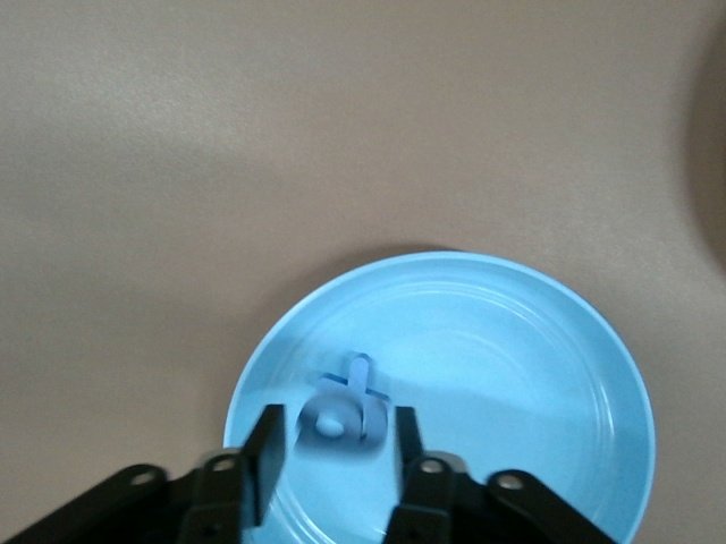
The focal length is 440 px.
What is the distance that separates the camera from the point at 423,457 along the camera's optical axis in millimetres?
121

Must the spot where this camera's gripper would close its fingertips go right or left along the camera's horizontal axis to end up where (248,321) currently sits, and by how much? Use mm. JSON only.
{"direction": "left", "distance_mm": 48}

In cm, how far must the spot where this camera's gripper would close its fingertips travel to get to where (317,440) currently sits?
1.3

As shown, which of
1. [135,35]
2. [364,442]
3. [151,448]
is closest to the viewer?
[364,442]

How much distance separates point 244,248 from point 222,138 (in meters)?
0.05

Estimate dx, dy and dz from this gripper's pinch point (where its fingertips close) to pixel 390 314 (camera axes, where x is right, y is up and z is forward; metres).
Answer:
(0.022, 0.044, 0.046)

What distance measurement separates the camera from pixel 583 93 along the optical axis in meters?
0.20

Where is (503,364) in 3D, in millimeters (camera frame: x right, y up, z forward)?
(68, -43, 218)

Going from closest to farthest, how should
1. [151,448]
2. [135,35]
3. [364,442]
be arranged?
[364,442] < [135,35] < [151,448]

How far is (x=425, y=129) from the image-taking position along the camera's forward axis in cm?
20.7

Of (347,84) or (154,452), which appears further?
(154,452)

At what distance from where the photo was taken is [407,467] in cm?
11.9

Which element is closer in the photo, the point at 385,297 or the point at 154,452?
the point at 385,297

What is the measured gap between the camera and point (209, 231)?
0.702 feet

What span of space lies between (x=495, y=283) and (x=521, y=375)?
53 millimetres

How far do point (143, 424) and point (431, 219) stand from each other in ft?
0.60

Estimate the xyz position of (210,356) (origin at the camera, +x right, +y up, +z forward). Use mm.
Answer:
(-79, -40, 222)

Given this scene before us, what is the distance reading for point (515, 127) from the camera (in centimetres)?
20.6

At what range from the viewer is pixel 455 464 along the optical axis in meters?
0.15

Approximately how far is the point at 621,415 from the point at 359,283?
0.14 m

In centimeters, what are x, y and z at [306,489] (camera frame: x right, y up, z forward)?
(-3.1, -10.9, 22.4)

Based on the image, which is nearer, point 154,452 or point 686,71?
point 686,71

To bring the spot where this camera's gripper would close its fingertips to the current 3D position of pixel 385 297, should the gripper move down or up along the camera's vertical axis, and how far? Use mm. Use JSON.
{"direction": "up", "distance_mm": 53}

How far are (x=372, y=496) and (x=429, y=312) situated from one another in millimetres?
103

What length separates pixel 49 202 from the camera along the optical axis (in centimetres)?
21.2

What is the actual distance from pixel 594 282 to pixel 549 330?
36mm

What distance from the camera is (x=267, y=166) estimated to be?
8.25 inches
